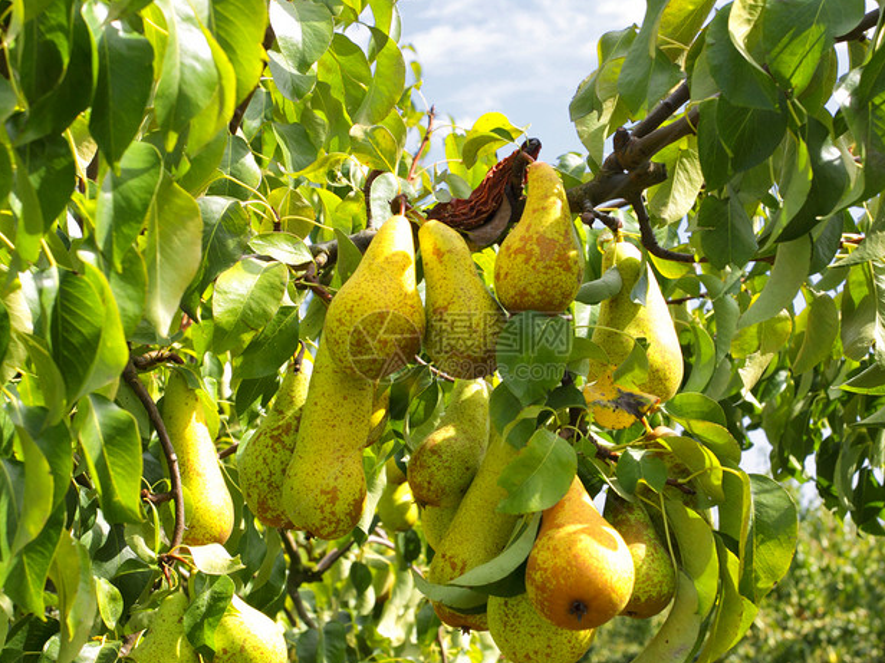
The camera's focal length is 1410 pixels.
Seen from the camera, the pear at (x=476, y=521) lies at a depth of 847 mm.
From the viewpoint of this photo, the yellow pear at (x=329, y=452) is 903 mm away.
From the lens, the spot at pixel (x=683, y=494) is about 850 mm away.
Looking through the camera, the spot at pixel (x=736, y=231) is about 858 mm away.
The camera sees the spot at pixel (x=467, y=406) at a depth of 936 mm.
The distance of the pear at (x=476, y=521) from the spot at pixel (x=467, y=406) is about 110 mm.
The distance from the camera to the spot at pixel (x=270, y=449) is 960 mm.
